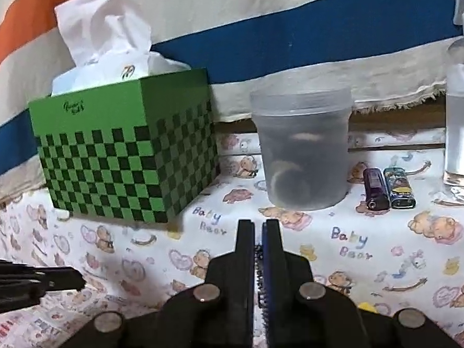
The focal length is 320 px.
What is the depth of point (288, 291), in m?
0.08
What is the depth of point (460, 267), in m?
0.23
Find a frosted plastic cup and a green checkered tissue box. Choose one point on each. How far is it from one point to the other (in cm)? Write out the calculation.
Frosted plastic cup: at (304, 131), depth ≈ 26.2 cm
Green checkered tissue box: at (129, 149), depth ≈ 26.8 cm
Gap in the image plane ≈ 15.2 cm
Depth gap = 26.8 − 26.2 = 0.6 cm
Total distance = √(gap in the image plane² + depth gap²) = √(15.2² + 0.6²) = 15.2 cm
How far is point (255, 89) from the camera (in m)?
0.36
